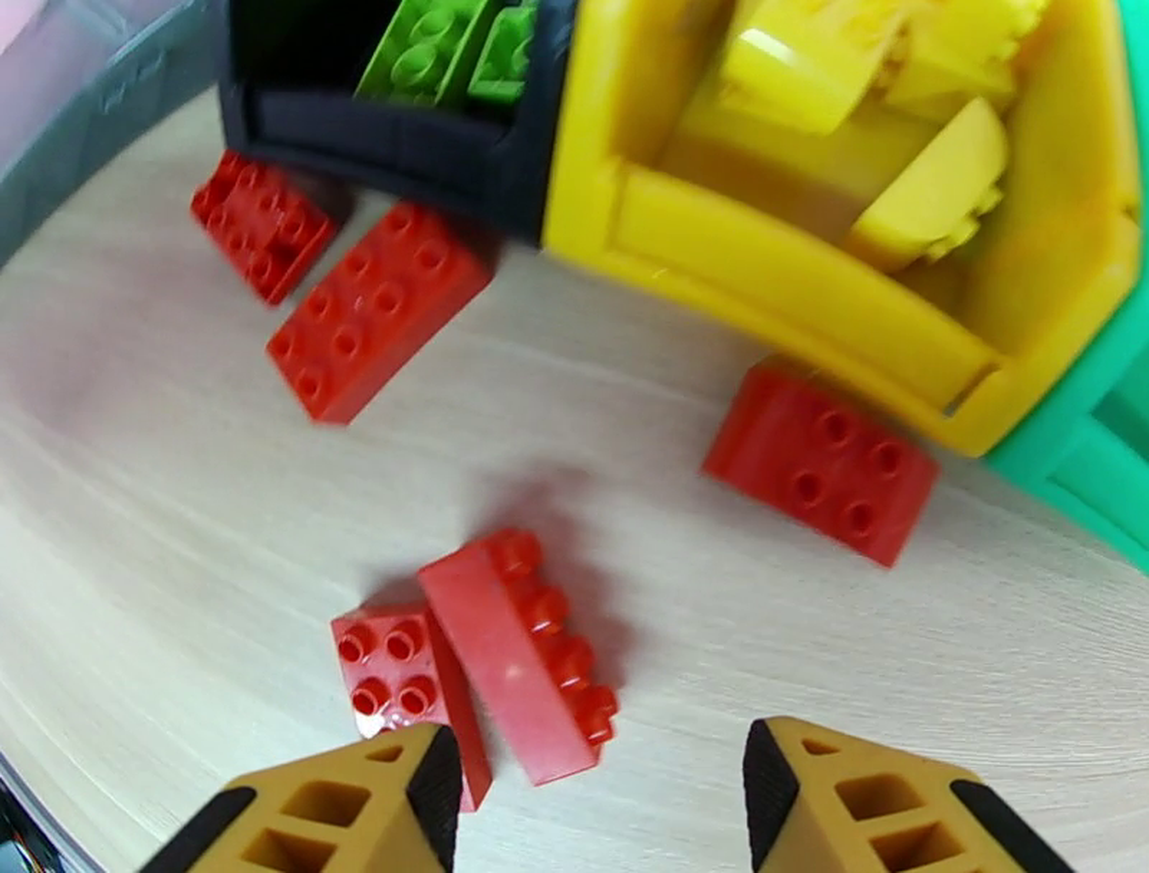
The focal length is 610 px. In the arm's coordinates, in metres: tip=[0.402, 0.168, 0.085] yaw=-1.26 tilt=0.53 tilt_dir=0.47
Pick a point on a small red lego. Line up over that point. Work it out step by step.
Small red lego: pixel (408, 274)
Where the gripper would land: (626, 637)
Offset right in the image ≈ -0.056 m
Offset up in the image ≈ 0.100 m
Image right, in the arm's axes = (cos(yaw), sin(yaw)) = (cos(-1.26), sin(-1.26)) = (0.306, -0.952)
Image up, in the arm's axes = (-sin(yaw), cos(yaw)) = (0.952, 0.306)
Move = offset right × image right + offset up × image up = -0.056 × (0.306, -0.952) + 0.100 × (0.952, 0.306) = (0.078, 0.084) m
Goal = tip + move = (0.402, 0.168) + (0.078, 0.084) = (0.480, 0.252) m
Length of the move = √(0.078² + 0.084²) = 0.115 m
Lined up before the move (within 0.02 m)? 0.115 ≥ 0.02, so no
